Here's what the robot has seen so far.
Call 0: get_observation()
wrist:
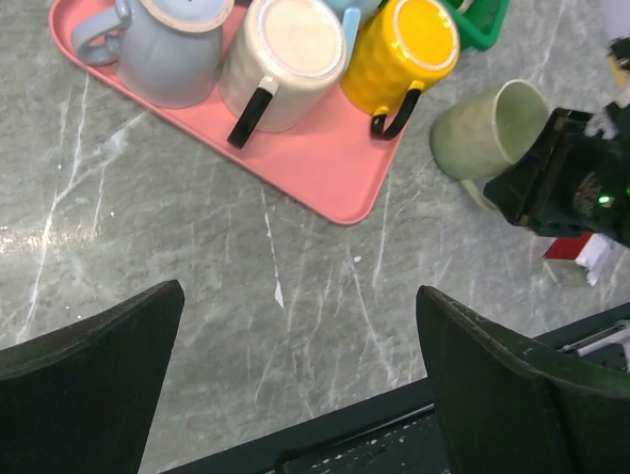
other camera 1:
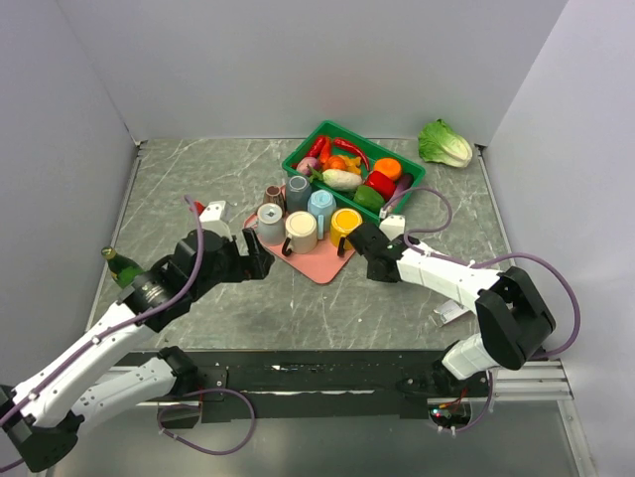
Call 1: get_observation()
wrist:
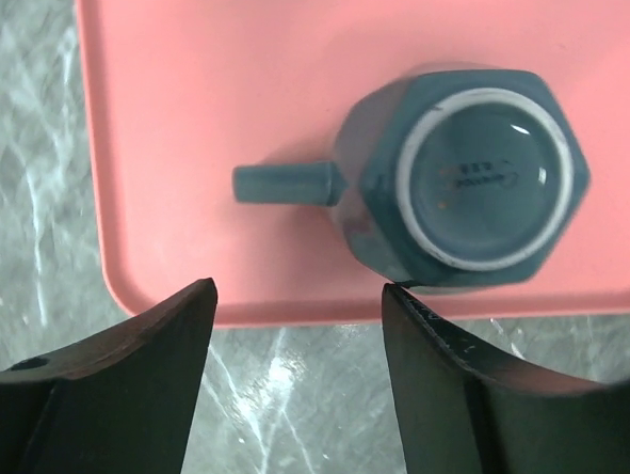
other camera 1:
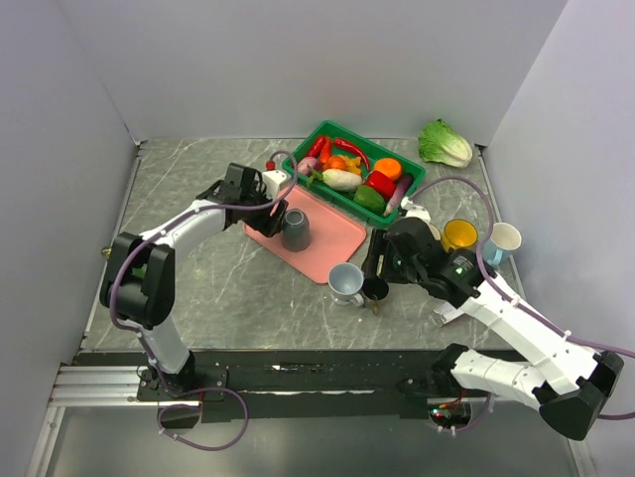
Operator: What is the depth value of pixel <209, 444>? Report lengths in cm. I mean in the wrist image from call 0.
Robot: 33.3 centimeters
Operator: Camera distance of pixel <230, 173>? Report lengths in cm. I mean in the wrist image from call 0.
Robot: 36.7 centimeters
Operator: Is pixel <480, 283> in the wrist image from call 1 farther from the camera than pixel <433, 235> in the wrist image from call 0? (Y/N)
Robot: N
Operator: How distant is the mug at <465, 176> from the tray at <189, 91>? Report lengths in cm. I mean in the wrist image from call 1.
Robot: 15.2 centimeters
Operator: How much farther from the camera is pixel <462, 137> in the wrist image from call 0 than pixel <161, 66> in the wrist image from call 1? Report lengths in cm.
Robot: 20.8 centimeters
